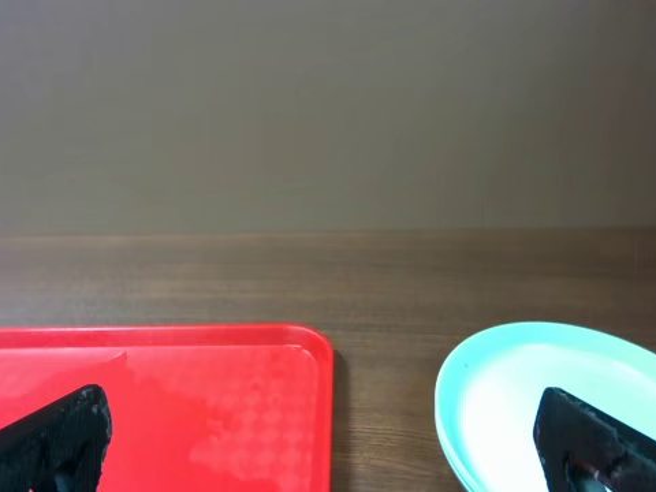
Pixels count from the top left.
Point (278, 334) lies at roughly 15.9 inches from the camera.
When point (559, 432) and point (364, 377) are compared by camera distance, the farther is point (364, 377).
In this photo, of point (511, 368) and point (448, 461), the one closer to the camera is point (448, 461).
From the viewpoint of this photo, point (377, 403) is 13.3 inches away.
